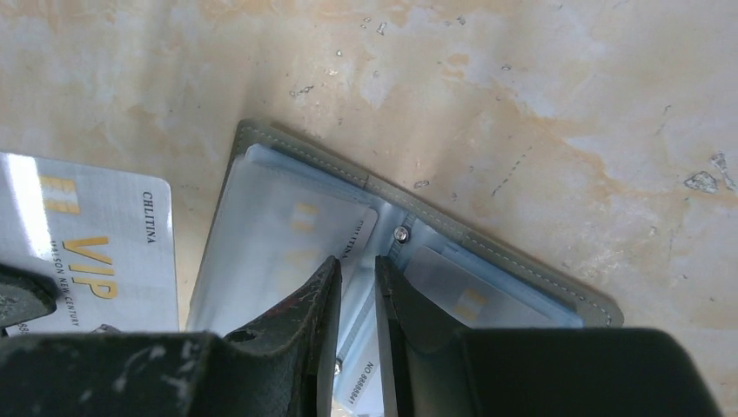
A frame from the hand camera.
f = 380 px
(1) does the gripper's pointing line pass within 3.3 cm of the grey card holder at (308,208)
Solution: Yep
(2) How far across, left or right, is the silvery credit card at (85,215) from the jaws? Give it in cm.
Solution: 7.2 cm left, roughly.
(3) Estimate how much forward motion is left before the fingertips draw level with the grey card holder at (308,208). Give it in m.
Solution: Something like 0.022 m.
